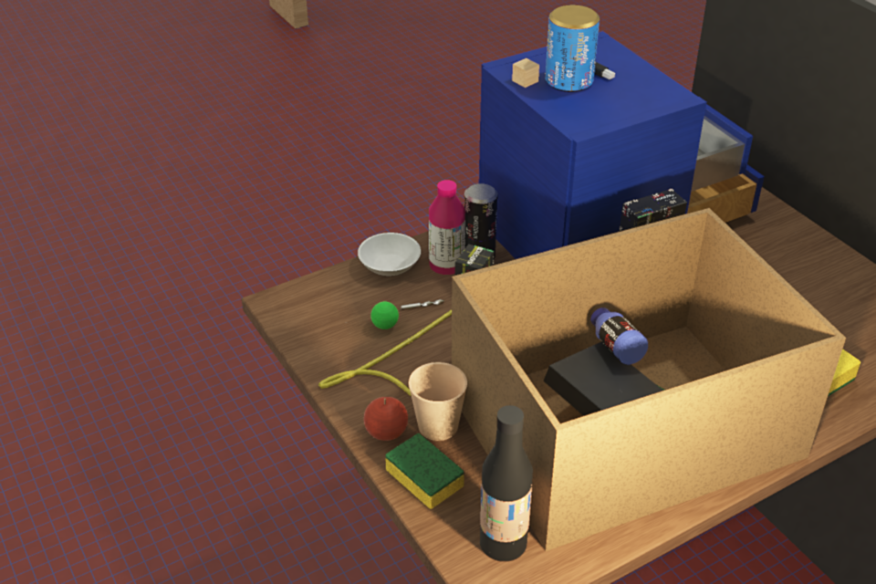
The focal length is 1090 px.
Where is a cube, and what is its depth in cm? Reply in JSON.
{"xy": [526, 72], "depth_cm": 165.3}
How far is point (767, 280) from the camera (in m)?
1.46
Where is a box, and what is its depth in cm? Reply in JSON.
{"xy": [598, 380], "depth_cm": 146.8}
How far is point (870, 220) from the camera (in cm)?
179.1
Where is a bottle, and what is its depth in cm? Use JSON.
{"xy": [505, 490], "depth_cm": 127.2}
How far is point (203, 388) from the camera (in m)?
2.63
